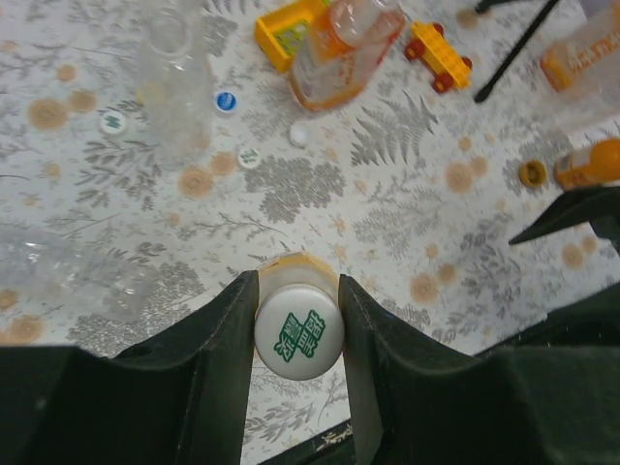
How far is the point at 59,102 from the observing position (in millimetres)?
437

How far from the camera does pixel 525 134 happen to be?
587 mm

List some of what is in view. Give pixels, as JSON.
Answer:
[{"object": "clear bottle", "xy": [77, 271]}]

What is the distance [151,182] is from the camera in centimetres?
44.8

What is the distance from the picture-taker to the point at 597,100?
0.492 meters

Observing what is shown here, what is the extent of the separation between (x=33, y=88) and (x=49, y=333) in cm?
27.9

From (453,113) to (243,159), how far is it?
32.4cm

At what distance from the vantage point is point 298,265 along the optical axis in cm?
15.4

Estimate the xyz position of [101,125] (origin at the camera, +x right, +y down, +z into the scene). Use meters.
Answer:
(-0.232, -0.127, 0.434)

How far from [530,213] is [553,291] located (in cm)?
11.9

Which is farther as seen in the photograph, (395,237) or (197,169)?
(395,237)

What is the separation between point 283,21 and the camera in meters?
0.510

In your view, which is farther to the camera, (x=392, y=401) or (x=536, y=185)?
(x=536, y=185)

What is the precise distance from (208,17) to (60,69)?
0.192 m

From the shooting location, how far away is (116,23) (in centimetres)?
46.5

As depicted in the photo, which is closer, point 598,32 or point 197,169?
point 197,169

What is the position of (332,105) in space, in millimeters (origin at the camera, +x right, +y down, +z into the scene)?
(40, -171, 496)

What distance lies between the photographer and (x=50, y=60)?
1.446ft
